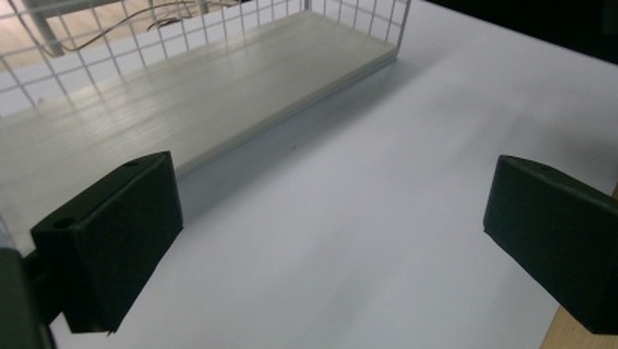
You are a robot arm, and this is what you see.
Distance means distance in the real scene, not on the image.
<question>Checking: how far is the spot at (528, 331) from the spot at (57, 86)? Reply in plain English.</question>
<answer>Somewhere around 42.8 centimeters.</answer>
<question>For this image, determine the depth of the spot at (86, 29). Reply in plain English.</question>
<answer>178.5 centimeters or so.</answer>
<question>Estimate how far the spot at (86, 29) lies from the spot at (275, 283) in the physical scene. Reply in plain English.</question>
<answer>The distance is about 217.7 centimeters.</answer>
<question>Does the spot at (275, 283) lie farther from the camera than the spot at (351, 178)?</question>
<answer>nope</answer>
